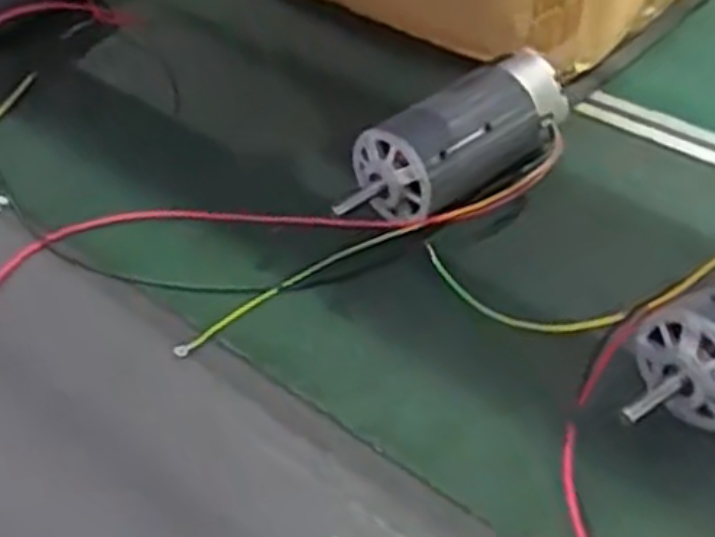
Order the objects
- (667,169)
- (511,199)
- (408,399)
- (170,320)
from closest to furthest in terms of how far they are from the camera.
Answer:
(408,399) → (170,320) → (511,199) → (667,169)

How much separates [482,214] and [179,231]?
0.764 feet

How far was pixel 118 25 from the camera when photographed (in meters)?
0.96

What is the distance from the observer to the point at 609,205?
2.448ft

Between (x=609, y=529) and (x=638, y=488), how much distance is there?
1.31 inches

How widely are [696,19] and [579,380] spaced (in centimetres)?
55.9

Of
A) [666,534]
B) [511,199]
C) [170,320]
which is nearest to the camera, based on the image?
[666,534]

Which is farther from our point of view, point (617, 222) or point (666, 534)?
point (617, 222)

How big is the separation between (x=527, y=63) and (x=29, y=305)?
0.43 metres

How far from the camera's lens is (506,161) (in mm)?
778

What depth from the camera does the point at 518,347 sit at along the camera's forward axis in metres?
0.64

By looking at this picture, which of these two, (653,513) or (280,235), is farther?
(280,235)

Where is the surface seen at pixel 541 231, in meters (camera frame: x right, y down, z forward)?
(0.137, -0.028, 0.744)

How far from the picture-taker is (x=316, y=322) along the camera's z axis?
68.3 centimetres

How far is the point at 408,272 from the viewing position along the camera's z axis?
2.367ft

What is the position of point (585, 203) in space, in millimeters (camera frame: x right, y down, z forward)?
(171, -49, 752)

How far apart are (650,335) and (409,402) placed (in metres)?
0.15

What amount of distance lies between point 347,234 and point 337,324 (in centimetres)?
8.9

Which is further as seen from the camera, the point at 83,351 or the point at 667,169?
the point at 667,169

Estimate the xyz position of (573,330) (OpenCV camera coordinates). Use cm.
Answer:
(14.0, 4.0, 64.6)

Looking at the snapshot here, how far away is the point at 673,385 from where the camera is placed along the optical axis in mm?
591

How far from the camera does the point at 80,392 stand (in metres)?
0.64

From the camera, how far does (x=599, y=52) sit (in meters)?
0.92
